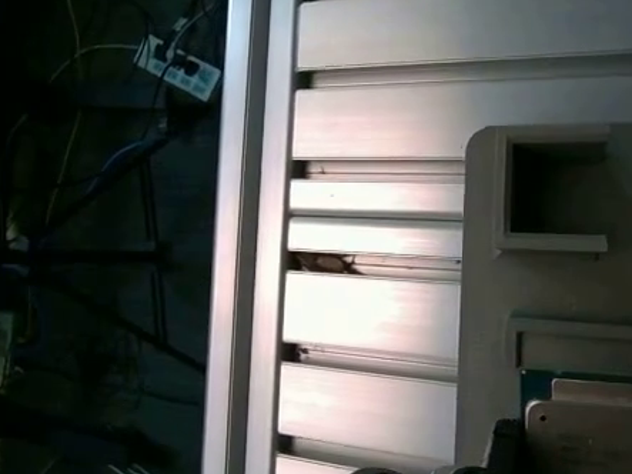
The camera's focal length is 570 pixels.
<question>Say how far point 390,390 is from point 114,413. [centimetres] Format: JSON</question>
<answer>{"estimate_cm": 112.6}</answer>
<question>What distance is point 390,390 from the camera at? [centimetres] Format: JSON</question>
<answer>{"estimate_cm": 22.7}</answer>
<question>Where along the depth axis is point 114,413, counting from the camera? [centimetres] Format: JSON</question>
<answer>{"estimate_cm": 121.2}</answer>
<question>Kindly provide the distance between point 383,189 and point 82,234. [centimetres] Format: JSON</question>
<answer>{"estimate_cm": 115.2}</answer>
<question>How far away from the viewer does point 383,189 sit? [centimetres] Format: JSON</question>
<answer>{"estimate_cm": 23.2}</answer>
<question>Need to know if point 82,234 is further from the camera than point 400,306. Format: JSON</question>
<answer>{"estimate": true}</answer>
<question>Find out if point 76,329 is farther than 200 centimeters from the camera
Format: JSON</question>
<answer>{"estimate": false}</answer>
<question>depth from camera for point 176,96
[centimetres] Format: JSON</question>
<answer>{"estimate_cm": 118.7}</answer>
